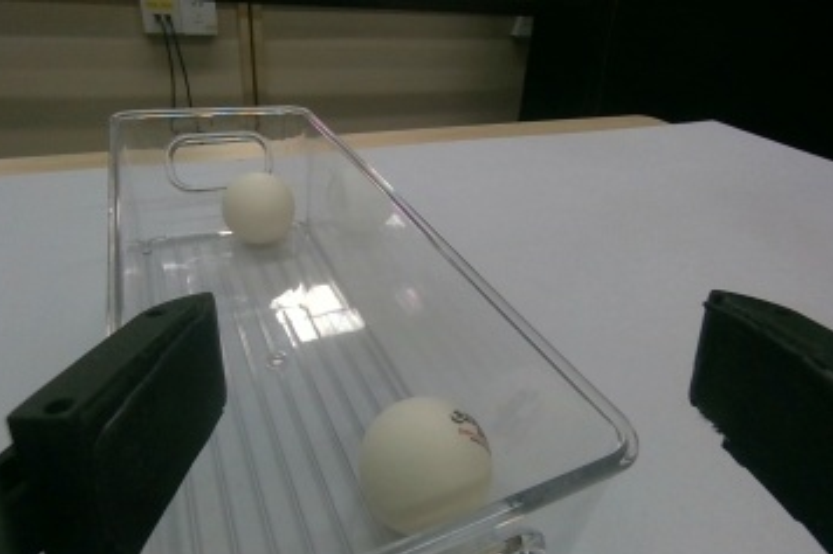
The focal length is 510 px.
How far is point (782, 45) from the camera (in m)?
0.898
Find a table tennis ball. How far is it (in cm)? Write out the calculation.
Location: (424, 449)
Edge pixels: (360, 482), (485, 441)
Size in pixels = √((485 − 360)² + (482 − 441)²) = 132 px
Actual size ≈ 3.7 cm
Depth = focal length × actual size / size in pixels = 510 × 3.7 / 132 = 14.3 cm
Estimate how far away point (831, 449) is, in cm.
6.2
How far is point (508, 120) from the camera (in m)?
1.831
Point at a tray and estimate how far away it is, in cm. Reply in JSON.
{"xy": [366, 321], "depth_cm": 24.2}
